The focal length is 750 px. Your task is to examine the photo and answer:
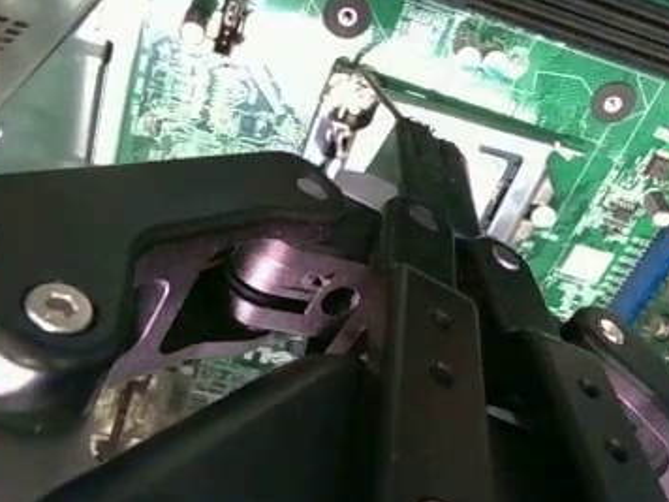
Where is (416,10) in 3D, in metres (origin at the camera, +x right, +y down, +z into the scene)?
(0.020, -0.060, 0.183)

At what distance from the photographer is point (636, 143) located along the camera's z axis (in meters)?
0.203

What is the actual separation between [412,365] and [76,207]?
0.139ft

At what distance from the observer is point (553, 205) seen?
21.6 cm

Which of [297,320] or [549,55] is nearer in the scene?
[297,320]

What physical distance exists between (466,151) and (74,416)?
0.489 feet

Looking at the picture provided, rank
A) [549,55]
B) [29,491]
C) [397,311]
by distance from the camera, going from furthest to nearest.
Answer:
1. [549,55]
2. [397,311]
3. [29,491]

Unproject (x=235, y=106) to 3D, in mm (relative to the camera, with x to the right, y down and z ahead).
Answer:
(-27, -39, 201)

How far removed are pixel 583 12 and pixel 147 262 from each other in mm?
134

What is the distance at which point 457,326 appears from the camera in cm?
9.6

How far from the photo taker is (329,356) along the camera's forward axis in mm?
92

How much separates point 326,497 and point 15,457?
2.8 centimetres

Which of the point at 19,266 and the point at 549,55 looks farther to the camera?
the point at 549,55

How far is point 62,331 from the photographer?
7.0 centimetres

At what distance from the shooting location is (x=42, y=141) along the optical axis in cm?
16.7

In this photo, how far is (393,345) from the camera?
8.7 cm

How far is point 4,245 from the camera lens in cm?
7.6

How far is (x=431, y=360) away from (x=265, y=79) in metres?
0.127

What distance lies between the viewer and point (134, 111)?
0.203 m

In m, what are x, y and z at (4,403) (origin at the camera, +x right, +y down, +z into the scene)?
(-0.030, 0.014, 0.069)

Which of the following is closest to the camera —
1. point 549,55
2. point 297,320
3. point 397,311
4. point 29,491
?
point 29,491

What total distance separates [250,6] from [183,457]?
5.52 inches

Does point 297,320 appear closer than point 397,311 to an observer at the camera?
No
